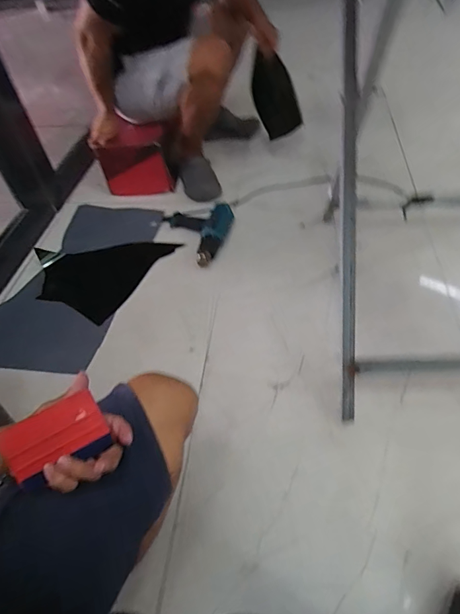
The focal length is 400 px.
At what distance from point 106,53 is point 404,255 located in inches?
41.31

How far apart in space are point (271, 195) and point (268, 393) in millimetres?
761

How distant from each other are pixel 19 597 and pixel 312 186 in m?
1.27

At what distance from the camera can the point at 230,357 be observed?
95.4 centimetres

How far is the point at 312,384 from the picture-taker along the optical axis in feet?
2.87

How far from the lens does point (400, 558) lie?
0.67 meters

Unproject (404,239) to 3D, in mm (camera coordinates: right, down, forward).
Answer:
(535, -209, 1185)

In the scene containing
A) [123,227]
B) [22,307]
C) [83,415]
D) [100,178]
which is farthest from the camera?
[100,178]

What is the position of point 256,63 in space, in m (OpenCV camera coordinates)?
(0.092, -0.838, 1.332)

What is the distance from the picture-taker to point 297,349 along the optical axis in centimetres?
94.2

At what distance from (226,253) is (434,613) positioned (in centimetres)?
90.5

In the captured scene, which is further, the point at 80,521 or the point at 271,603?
the point at 271,603

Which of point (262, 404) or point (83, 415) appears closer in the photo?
point (83, 415)

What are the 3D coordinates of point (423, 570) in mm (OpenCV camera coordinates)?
(311, 418, 650)

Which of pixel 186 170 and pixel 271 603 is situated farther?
pixel 186 170

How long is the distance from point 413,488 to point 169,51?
1.25m

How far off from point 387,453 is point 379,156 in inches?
42.95

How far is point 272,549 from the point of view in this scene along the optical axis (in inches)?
27.84

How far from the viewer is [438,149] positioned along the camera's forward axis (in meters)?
1.28

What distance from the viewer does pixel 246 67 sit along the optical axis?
1.37 m

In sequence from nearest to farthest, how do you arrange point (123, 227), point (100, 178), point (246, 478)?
point (246, 478)
point (123, 227)
point (100, 178)

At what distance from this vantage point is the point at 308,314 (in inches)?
39.78

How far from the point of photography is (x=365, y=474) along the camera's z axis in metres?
0.75
